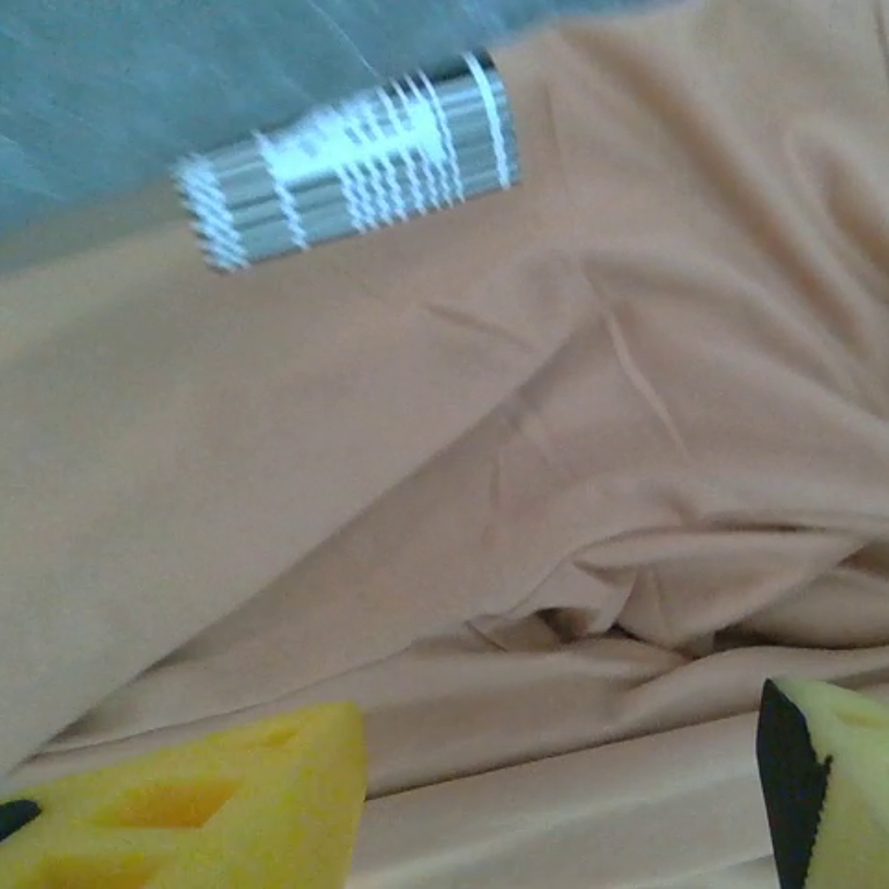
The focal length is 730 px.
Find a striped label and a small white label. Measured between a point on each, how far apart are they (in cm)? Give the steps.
Striped label: pixel (421, 143), depth ≈ 17.3 cm
Small white label: pixel (356, 134), depth ≈ 16.8 cm
Offset across the image ≈ 1.4 cm
Depth offset = 17.3 - 16.8 = 0.5 cm
Total distance = √(offset across the image² + depth offset²) = √(1.4² + 0.5²) = 1.5 cm
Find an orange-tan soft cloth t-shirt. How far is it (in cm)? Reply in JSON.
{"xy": [697, 415], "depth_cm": 18.4}
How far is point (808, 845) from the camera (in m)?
0.075
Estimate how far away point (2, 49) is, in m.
0.154
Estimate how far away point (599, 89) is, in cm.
19.2
